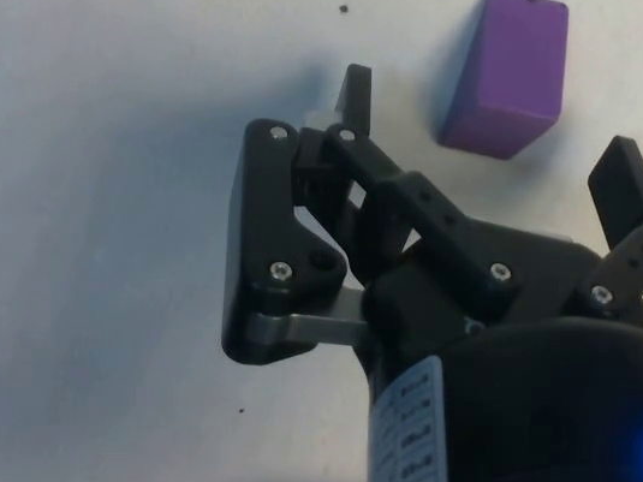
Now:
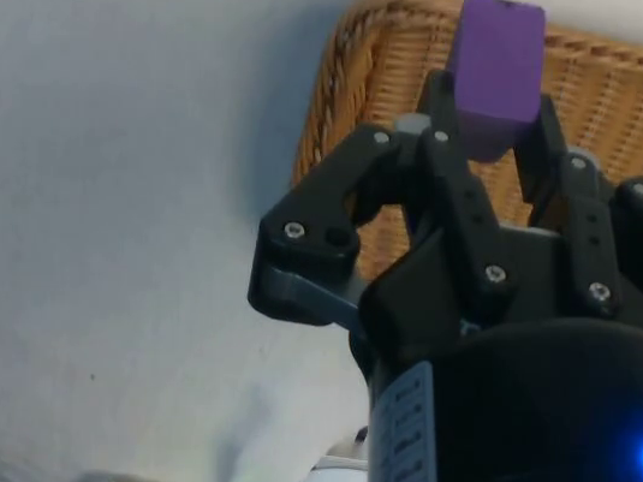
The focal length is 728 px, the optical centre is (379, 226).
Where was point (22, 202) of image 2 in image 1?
out of view
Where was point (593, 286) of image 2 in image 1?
moved
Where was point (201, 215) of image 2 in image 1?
out of view
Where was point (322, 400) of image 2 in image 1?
out of view
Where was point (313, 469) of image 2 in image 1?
out of view
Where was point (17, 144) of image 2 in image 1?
out of view
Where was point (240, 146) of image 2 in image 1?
out of view
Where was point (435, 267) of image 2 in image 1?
moved
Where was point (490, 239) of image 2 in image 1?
moved
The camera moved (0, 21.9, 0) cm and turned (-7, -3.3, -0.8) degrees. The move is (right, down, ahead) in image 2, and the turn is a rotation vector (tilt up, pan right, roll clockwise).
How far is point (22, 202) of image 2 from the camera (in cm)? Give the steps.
Match in image 1: out of view, so can't triangulate
Depth ≈ 46.2 cm
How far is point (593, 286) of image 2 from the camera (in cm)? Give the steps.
Match in image 1: it moved, so can't triangulate
Depth ≈ 13.9 cm
